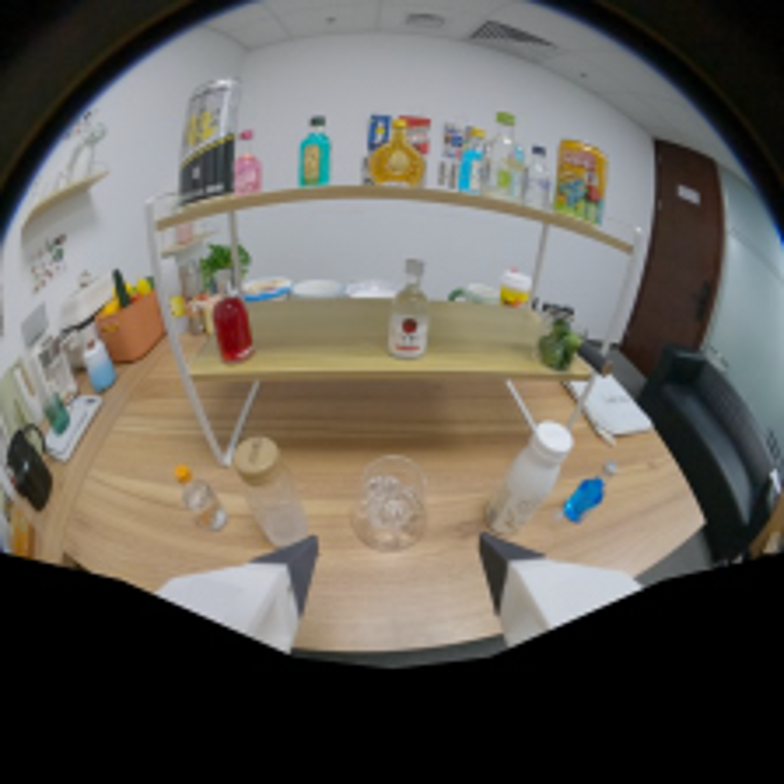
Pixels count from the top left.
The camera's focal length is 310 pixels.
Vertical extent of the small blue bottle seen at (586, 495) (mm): 96
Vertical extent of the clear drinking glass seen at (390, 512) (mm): 72
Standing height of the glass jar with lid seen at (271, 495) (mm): 147
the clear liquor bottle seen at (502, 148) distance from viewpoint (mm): 185
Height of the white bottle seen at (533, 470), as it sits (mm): 150
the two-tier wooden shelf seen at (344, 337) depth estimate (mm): 345
